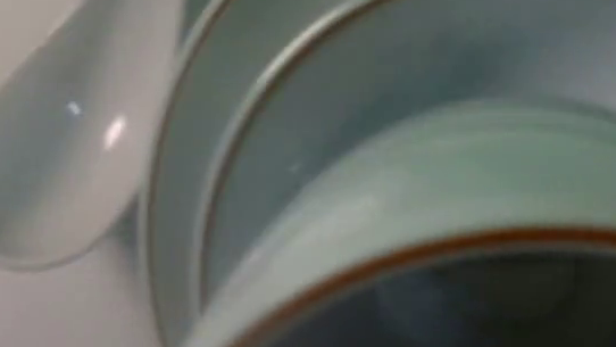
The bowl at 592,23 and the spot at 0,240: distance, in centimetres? roughly 15.3 cm
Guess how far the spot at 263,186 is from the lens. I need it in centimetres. The spot at 263,186 sits about 25.6 cm away.
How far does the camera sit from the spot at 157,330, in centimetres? It's about 26.9 cm away.
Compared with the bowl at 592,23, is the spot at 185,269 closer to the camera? no
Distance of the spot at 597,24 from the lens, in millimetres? Looks like 225 mm.
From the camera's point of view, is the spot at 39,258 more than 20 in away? no
